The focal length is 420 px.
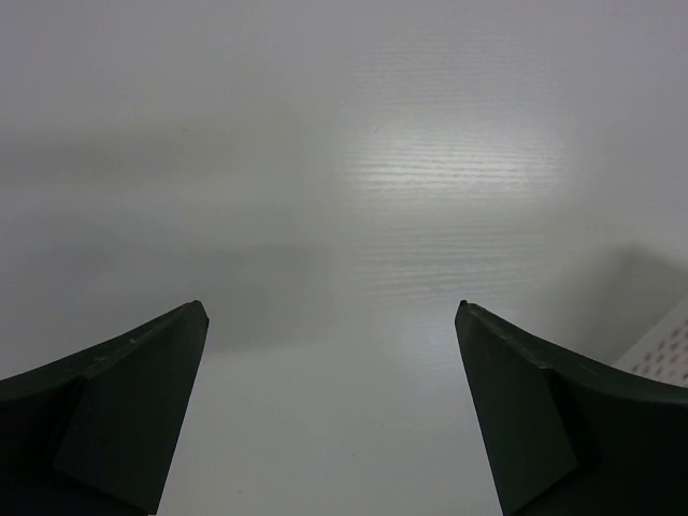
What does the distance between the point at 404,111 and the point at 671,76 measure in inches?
7.61

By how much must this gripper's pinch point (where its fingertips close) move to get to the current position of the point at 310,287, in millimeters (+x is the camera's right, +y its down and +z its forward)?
(-19, 1, 135)

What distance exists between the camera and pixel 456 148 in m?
0.280

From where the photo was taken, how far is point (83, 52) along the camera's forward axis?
0.779 feet

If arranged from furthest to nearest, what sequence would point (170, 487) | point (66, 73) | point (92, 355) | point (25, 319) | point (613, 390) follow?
point (170, 487) > point (25, 319) > point (66, 73) > point (92, 355) > point (613, 390)

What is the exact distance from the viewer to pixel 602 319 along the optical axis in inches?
12.72

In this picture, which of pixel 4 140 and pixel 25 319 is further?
pixel 25 319

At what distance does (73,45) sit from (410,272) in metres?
0.244

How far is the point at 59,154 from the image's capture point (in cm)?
24.6

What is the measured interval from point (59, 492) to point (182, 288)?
206 mm

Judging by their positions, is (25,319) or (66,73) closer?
(66,73)

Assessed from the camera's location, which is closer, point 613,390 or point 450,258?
point 613,390

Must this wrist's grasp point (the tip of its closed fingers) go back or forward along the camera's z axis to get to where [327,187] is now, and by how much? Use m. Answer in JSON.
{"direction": "forward", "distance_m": 0.123}

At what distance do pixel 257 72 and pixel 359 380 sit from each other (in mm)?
215

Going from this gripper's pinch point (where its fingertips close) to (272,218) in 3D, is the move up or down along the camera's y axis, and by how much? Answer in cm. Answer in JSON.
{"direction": "up", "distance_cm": 4.4}

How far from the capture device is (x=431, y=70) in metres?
0.267

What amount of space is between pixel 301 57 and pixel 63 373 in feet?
0.743

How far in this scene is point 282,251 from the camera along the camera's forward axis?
0.276 m

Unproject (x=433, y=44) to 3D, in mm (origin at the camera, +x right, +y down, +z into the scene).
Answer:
(54, -135, 264)

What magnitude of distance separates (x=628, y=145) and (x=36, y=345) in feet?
1.386

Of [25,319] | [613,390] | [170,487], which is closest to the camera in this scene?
[613,390]

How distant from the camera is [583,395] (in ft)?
0.227

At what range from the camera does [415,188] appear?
281 millimetres

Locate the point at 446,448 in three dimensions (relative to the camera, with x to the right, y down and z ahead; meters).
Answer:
(0.077, 0.148, 0.326)

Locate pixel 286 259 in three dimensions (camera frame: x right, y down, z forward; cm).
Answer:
(-4.1, 0.1, 27.8)

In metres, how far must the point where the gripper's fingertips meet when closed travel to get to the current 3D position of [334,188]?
0.140

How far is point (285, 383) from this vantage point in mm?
295
